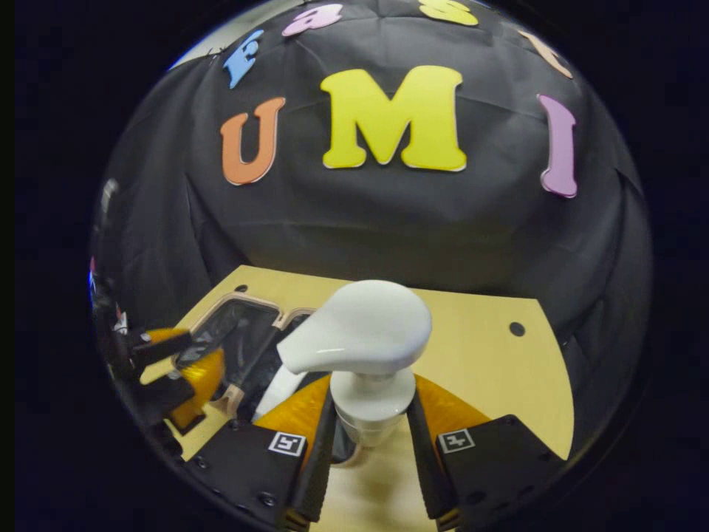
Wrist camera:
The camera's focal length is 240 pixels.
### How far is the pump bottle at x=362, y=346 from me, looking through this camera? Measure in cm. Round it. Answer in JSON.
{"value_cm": 7}

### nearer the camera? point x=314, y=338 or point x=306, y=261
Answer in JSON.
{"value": "point x=314, y=338"}

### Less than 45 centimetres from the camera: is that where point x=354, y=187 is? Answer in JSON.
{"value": false}

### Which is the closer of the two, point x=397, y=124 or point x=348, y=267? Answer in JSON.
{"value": "point x=397, y=124"}

